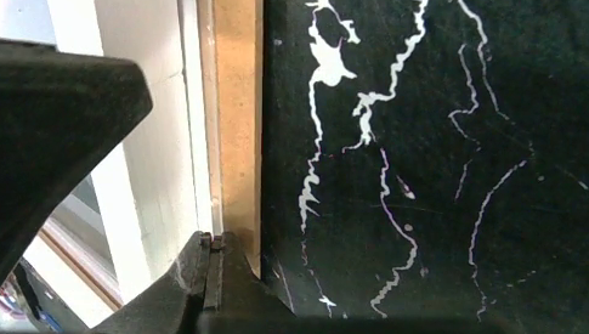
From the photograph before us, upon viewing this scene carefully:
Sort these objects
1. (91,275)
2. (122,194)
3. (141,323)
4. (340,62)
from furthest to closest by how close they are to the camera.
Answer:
(91,275)
(122,194)
(340,62)
(141,323)

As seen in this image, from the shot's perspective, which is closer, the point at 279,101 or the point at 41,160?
the point at 41,160

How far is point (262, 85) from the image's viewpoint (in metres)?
0.119

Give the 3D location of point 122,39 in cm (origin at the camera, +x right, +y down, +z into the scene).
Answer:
(-3.6, -2.7, 10.8)

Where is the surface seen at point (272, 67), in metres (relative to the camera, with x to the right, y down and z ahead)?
(-0.005, -0.021, 0.114)

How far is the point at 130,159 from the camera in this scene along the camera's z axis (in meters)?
0.127

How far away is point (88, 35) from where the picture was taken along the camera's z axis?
10.5 centimetres

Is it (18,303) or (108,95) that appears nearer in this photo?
(108,95)

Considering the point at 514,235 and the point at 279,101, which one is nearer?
the point at 514,235

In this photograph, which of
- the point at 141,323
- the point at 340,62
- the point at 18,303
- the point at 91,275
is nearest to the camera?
the point at 141,323

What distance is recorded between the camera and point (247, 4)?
10.4cm

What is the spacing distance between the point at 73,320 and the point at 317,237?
0.313m

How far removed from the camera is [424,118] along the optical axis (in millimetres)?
96

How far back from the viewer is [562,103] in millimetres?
80

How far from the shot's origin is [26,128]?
7.5 centimetres

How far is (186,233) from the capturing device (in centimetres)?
15.6

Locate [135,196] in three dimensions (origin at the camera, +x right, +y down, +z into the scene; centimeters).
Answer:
(-4.2, 0.8, 13.4)

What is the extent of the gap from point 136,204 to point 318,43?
0.066 meters

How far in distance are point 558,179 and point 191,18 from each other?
78mm

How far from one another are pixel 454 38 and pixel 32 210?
75 millimetres

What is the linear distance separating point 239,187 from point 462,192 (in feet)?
0.188

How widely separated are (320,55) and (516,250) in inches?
2.00

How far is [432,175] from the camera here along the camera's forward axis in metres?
0.101
